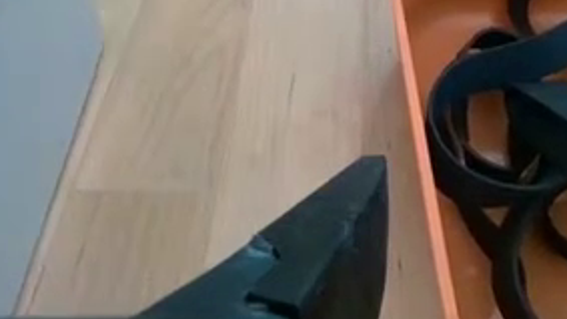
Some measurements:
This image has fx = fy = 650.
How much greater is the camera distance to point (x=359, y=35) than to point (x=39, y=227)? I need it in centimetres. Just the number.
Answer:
5.0
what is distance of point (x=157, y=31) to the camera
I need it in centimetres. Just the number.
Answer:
27.4
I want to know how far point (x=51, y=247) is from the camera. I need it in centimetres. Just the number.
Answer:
21.9
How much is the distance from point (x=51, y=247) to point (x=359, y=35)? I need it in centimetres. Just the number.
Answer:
13.4
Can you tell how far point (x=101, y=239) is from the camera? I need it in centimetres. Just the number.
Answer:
22.0
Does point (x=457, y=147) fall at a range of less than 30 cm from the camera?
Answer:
yes
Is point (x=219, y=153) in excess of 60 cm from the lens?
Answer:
no
